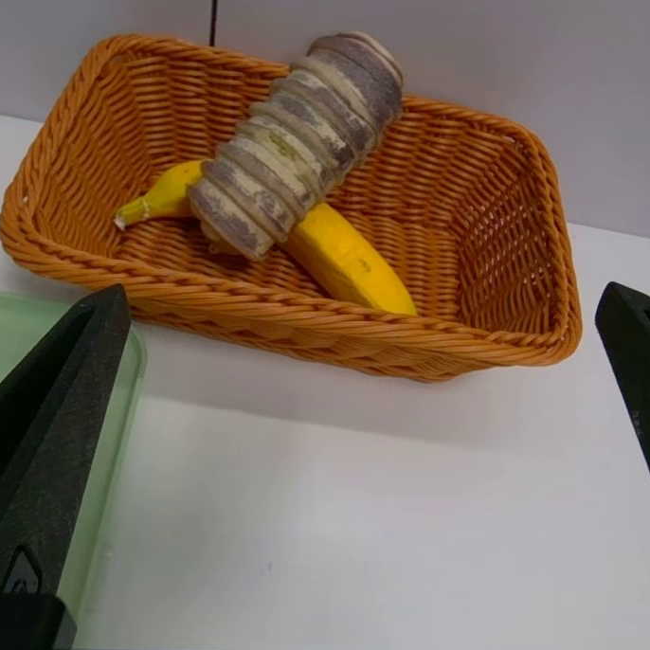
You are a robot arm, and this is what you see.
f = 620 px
Operator: If you rotated this photo by 180 degrees, would the striped bread at (295, 146) be the higher of the two, compared with the yellow banana at (341, 260)?
Robot: No.
Operator: Suppose the arm on whichever side of the frame is closer handles the orange basket at (512, 260). Is that the left-side arm?
Robot: No.
